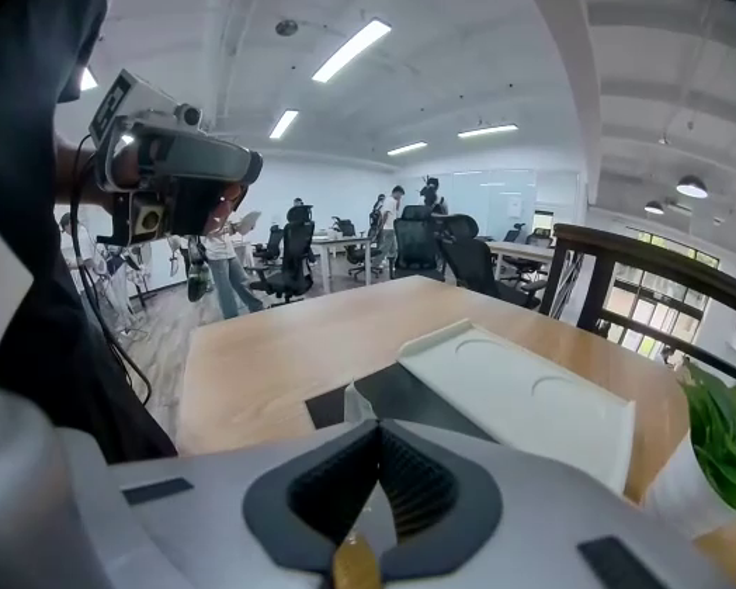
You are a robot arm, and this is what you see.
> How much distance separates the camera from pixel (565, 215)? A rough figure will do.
Roughly 3.2 meters.
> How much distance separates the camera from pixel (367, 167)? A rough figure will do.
Roughly 5.8 meters.
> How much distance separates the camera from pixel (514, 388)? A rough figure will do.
Roughly 0.2 meters.
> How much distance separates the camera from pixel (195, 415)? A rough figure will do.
Roughly 0.2 meters.
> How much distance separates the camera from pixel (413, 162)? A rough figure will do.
Roughly 5.4 meters.
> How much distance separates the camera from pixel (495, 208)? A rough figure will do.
Roughly 4.2 meters.
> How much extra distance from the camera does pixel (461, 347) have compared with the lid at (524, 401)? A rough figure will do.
0.1 meters more distance.
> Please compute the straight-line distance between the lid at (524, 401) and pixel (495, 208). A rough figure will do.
That's roughly 5.3 meters.
